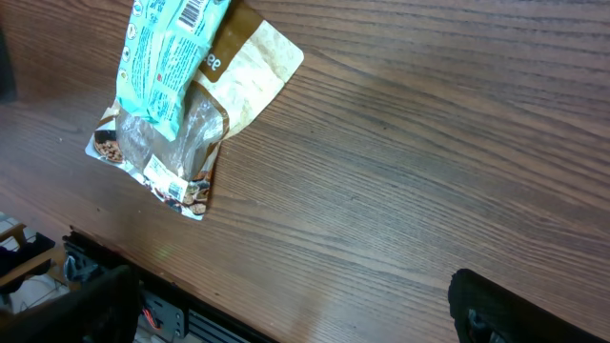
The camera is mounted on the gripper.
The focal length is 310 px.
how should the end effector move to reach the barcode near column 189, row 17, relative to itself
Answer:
Shift 3.4 inches left, 3.1 inches up and 7.3 inches forward.
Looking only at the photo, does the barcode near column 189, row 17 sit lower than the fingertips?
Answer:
No.
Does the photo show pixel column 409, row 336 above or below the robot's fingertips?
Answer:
In the photo, pixel column 409, row 336 is below the robot's fingertips.
